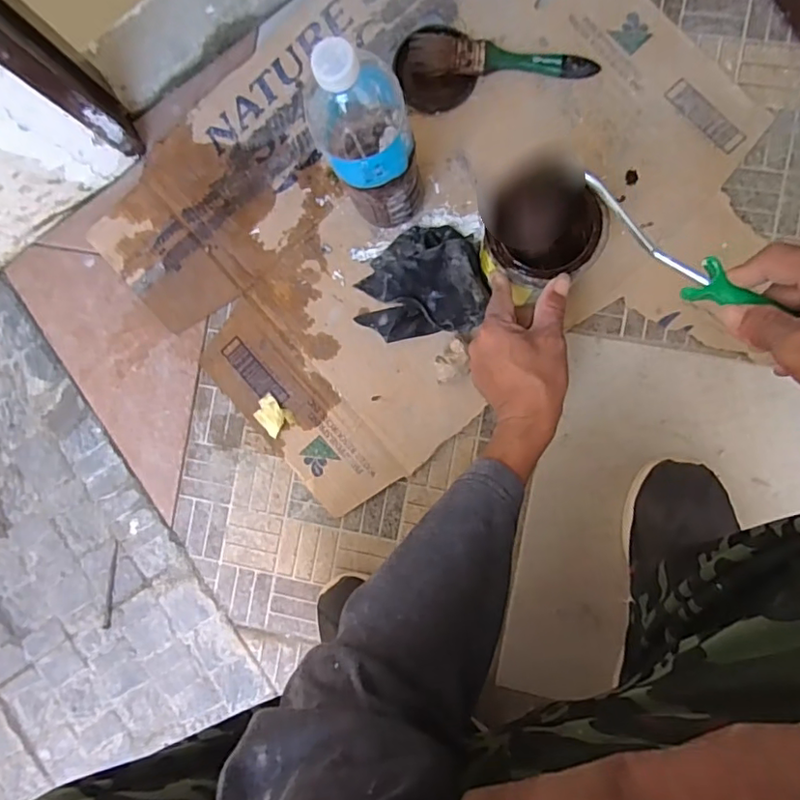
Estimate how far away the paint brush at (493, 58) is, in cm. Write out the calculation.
Edges: (407, 52), (600, 68)
Real span across the view ≈ 20.5 cm
Span in the image = √((600 - 407)² + (68 - 52)²) = 194 px
Focal length ≈ 550 px
Depth = focal length × real span / span in the image = 550 × 20.5 / 194 = 58.1 cm
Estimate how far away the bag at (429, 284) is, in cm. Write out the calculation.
Edges: (354, 285), (489, 285)
Real span across the view ≈ 14.4 cm
Span in the image = 489 - 354 = 135 px
Depth = focal length × real span / span in the image = 550 × 14.4 / 135 = 58.7 cm
